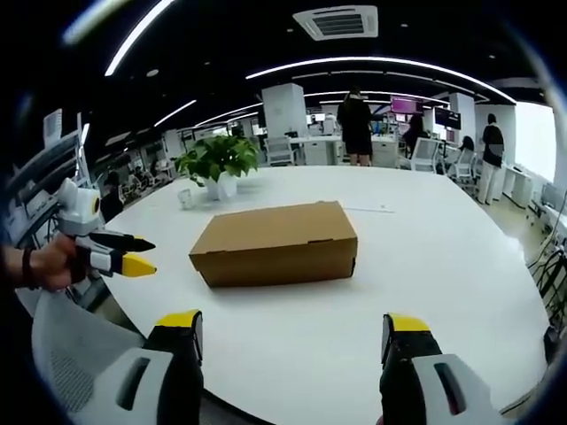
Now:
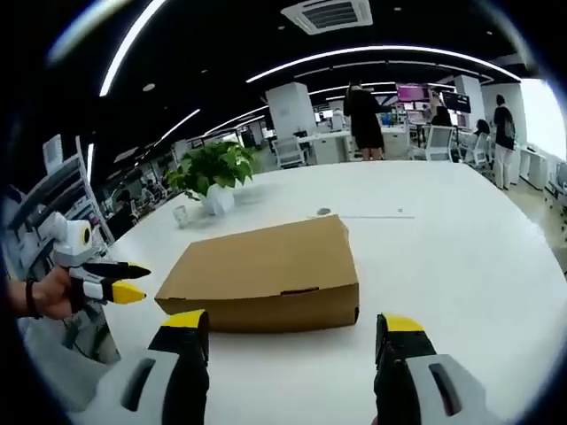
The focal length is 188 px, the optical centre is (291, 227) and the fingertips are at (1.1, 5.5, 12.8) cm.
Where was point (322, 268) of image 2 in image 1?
[331, 230]
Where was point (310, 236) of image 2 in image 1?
[319, 212]
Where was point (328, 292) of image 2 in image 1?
[336, 244]
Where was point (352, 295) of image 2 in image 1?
[351, 248]
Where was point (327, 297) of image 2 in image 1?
[335, 247]
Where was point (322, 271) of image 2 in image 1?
[331, 231]
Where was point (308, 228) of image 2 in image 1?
[316, 207]
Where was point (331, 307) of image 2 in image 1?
[335, 258]
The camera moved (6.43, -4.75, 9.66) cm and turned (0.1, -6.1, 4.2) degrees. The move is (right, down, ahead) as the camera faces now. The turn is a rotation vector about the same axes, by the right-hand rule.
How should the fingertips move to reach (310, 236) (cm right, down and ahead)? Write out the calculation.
Same point in image 1: (319, 212)
Lens distortion: small
Without the rotation = (319, 212) rotated by (-0.1, 6.1, -4.2) degrees = (339, 209)
Parallax in x = 339 - 310 = 29 px
Pixels from centre = 339 - 291 = 48 px
Depth = (focal length * move right - pixels from centre * move ahead) / parallax = (188 * 6.43 - 48 * 9.66) / 29 = (1208.84 - 463.68) / 29 = 745.16 / 29 = 25.7 cm
Right of the camera = (x - centre x) * depth / focal length = (310 - 291) * 25.7 / 188 = 2.6 cm
Down from the camera = (y - centre y) * depth / focal length = (236 - 227) * 25.7 / 188 = 1.2 cm
From the fingertips = (right, down, depth) - fingertips = (2.6, 1.2, 25.7) - (1.1, 5.5, 12.8) = (1.5, -4.3, 12.9) cm
Between the fingers? no
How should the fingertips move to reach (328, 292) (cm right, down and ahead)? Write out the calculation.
Same point in image 1: (336, 244)
Lens distortion: too large to triangulate
Depth ≈ 17.9 cm
Right of the camera ≈ 3.7 cm
Down from the camera ≈ 6.5 cm
From the fingertips = (right, down, depth) - fingertips = (3.7, 6.5, 17.9) - (1.1, 5.5, 12.8) = (2.6, 1.0, 5.1) cm
Between the fingers? no
